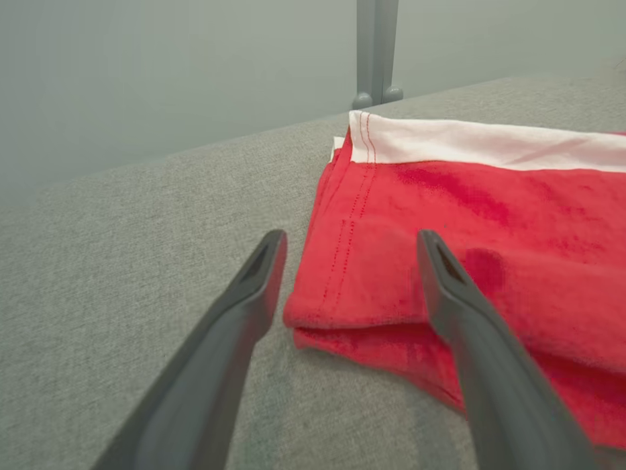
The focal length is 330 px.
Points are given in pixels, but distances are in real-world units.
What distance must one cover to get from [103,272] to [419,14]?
575 millimetres

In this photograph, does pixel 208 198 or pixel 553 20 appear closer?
pixel 208 198

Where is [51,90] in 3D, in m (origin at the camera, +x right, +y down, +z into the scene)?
(-0.343, -0.190, 0.433)

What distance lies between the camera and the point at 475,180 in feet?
0.56

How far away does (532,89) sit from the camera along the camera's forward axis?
30.3cm

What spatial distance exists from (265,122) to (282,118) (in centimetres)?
2.9

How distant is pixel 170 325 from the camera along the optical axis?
15.1 cm

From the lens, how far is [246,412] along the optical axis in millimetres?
122

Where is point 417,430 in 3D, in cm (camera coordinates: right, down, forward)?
(3.6, 6.8, 11.3)

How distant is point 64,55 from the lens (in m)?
0.41

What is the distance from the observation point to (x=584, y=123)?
0.810 feet

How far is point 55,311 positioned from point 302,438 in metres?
0.13

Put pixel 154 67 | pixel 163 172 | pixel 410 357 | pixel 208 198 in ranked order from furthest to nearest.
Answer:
pixel 154 67 > pixel 163 172 > pixel 208 198 > pixel 410 357

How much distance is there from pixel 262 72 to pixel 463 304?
1.676 feet

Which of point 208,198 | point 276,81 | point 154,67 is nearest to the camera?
point 208,198

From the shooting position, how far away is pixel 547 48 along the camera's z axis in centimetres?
61.7

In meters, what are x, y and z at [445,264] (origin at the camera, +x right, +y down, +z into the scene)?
(0.037, 0.008, 0.089)

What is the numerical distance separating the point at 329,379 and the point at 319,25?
50.6cm

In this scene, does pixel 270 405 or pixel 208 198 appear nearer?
pixel 270 405

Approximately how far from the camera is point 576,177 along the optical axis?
6.41 inches

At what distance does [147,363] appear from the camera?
0.459 ft

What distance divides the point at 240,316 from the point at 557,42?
0.86m

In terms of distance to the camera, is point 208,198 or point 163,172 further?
point 163,172
